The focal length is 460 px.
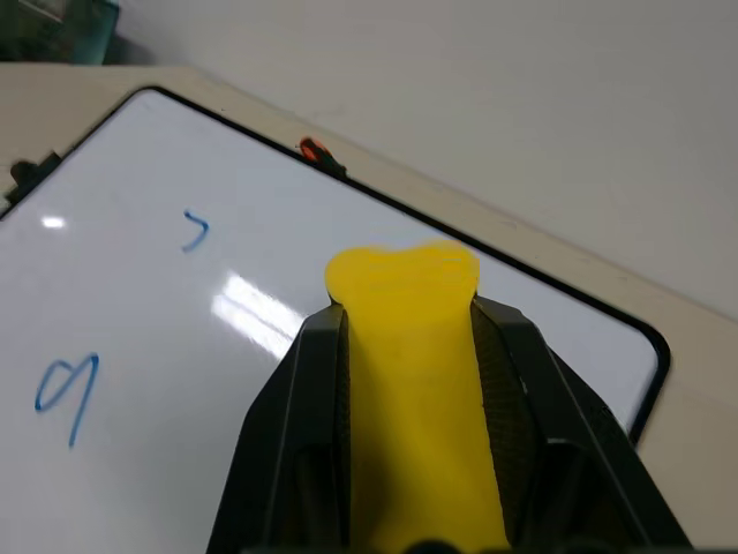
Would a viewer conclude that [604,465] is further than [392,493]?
No

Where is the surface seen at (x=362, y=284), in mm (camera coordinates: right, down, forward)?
(0, 2, 103)

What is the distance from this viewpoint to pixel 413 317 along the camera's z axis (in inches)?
3.87

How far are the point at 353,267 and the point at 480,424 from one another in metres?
0.04

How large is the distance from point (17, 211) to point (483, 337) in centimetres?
23.7

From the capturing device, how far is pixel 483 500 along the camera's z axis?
8.0 cm

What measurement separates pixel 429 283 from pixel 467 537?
1.97 inches

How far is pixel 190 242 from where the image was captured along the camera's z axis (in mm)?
206

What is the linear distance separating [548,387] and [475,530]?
29 millimetres

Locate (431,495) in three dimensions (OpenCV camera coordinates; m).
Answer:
(0.013, 0.040, 0.083)

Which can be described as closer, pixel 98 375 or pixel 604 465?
pixel 604 465

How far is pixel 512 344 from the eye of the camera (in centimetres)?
7.5

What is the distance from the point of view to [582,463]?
0.06m

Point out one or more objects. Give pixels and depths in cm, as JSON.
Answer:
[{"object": "eraser", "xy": [415, 382], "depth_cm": 9.2}]

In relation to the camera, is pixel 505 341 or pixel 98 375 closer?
pixel 505 341

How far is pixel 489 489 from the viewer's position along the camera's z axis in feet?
0.27

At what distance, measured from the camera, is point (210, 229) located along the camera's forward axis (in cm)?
20.8

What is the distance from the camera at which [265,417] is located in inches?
2.60
